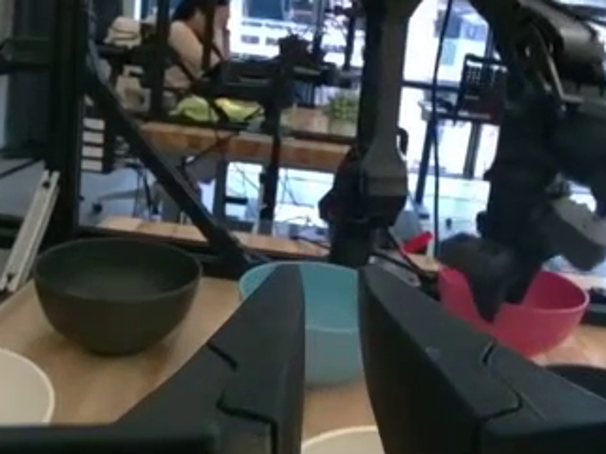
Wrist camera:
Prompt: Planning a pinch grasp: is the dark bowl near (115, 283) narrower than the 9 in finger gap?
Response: Yes

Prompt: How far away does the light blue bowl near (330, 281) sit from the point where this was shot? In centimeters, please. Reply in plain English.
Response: In camera coordinates, the light blue bowl near (330, 281) has a depth of 60.9 cm.

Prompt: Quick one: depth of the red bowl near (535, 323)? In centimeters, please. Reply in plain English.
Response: The red bowl near (535, 323) lies at roughly 56.6 cm from the camera.

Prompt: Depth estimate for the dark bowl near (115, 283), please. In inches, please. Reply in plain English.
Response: Seen from the camera, the dark bowl near (115, 283) lies at a depth of 24.2 in.

